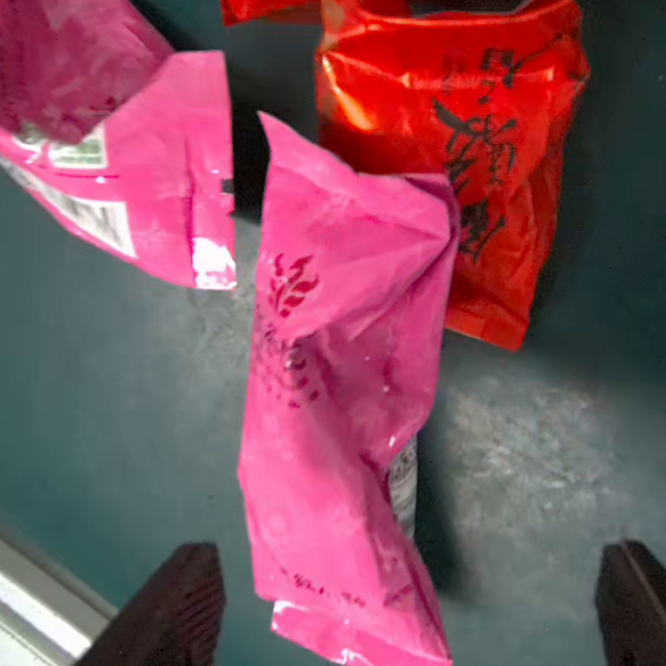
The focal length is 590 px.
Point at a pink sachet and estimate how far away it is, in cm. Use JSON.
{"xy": [74, 138], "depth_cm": 14.7}
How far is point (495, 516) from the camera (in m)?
0.169
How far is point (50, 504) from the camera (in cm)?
21.1
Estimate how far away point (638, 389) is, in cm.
15.5
